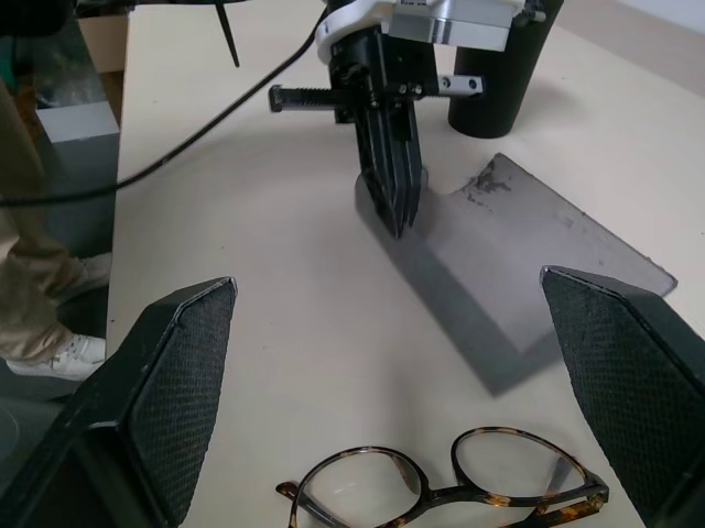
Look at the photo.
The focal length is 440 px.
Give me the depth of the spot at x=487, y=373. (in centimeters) 21.6 cm
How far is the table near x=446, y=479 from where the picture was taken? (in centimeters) 18.4 cm
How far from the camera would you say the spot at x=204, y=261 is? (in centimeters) 27.0 cm
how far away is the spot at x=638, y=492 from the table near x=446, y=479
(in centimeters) 12.9 cm
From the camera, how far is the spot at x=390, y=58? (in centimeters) 21.7 cm
